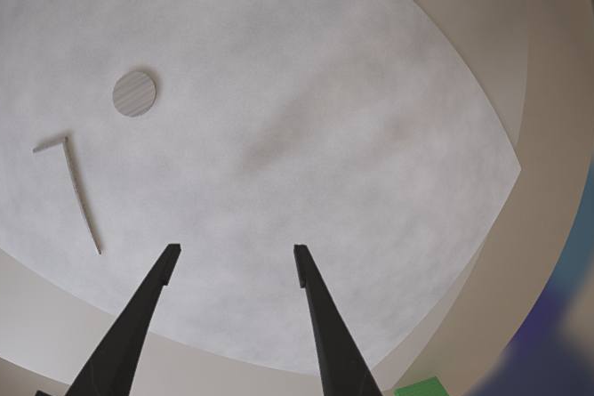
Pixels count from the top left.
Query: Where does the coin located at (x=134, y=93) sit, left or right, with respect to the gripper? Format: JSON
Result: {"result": "left"}
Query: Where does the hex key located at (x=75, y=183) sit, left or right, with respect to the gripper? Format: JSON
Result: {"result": "left"}
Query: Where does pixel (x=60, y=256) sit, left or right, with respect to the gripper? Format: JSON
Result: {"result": "left"}
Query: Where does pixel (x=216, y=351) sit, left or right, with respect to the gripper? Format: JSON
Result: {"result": "left"}
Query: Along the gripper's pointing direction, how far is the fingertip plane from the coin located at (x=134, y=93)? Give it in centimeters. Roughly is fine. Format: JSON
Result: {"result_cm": 3}
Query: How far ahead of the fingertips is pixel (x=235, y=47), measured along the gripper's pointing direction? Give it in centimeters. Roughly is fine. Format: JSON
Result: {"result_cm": 4}
